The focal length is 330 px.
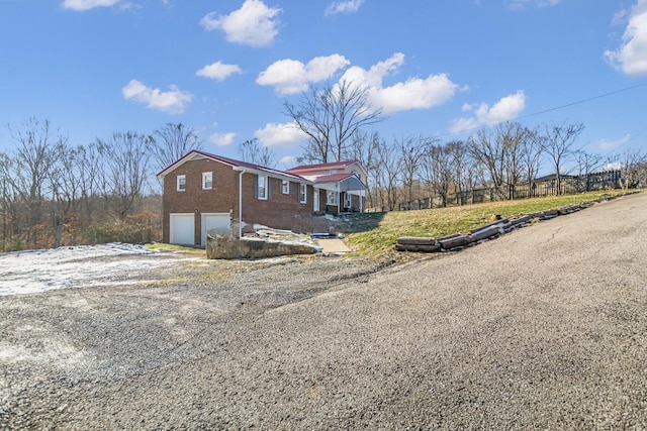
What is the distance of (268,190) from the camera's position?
18250 mm

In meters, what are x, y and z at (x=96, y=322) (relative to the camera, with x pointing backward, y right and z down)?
(-4.53, -3.14, 1.48)

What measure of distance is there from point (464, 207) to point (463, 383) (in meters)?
18.0

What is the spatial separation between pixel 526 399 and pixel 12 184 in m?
32.6

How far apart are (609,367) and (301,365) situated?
8.19 ft

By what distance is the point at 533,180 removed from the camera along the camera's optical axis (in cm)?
3050

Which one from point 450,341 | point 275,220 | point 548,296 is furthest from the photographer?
point 275,220

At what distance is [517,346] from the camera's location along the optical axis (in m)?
3.01

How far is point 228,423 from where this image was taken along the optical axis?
2.30 metres

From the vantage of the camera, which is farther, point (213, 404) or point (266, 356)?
point (266, 356)

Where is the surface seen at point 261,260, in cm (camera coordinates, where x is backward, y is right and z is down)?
(-1034, -197, 144)

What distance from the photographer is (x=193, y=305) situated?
5238 millimetres

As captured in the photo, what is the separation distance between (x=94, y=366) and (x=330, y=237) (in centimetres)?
1161

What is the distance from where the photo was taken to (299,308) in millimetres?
4707

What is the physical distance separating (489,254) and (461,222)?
15.0 ft

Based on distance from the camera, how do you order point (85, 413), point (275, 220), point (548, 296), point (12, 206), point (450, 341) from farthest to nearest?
point (12, 206)
point (275, 220)
point (548, 296)
point (450, 341)
point (85, 413)

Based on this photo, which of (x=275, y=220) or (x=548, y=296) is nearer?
(x=548, y=296)

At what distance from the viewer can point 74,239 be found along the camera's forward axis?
20.3m

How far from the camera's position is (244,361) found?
317cm

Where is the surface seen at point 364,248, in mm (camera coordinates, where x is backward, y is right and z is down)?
(-9891, 1238, 1009)

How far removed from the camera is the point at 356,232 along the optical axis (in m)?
15.3

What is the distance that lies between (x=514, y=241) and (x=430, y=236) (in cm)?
231
